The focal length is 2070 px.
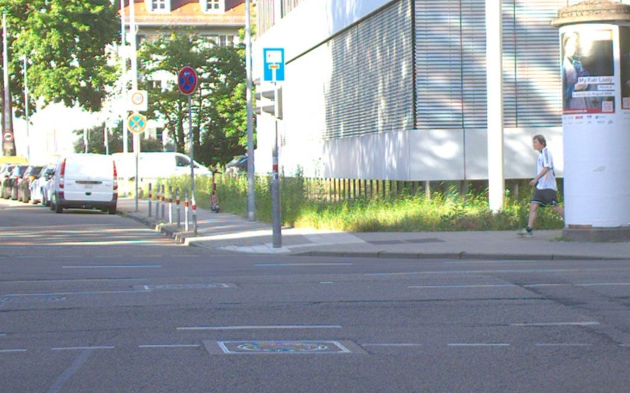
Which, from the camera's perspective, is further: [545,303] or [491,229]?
[491,229]

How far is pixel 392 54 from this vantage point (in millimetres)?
53491

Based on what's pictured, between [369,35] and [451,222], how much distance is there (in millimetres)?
18456

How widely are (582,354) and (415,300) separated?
18.9 feet

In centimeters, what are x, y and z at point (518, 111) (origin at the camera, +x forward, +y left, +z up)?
(4314, -426, 177)

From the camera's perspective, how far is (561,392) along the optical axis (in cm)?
1387

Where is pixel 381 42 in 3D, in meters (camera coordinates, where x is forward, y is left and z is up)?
(55.38, -1.80, 4.11)

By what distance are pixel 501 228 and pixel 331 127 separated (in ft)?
96.1

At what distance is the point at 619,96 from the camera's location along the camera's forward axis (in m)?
36.0

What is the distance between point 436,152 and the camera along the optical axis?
4691 centimetres

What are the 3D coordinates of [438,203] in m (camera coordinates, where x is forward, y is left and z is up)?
(41.26, -2.47, -0.15)

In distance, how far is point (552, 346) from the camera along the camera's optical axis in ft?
55.3

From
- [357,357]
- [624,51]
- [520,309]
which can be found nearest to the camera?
[357,357]

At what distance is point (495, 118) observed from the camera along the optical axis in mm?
47170

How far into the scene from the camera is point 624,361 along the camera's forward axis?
15.9 meters

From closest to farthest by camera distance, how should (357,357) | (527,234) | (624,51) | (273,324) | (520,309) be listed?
1. (357,357)
2. (273,324)
3. (520,309)
4. (624,51)
5. (527,234)

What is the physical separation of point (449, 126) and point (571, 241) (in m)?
11.4

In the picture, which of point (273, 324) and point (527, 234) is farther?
point (527, 234)

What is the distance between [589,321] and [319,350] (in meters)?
3.53

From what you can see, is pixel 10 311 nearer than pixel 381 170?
Yes

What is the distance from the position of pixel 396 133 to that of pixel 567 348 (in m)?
35.4

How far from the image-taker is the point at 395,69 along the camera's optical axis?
175ft

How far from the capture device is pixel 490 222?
40.3 meters
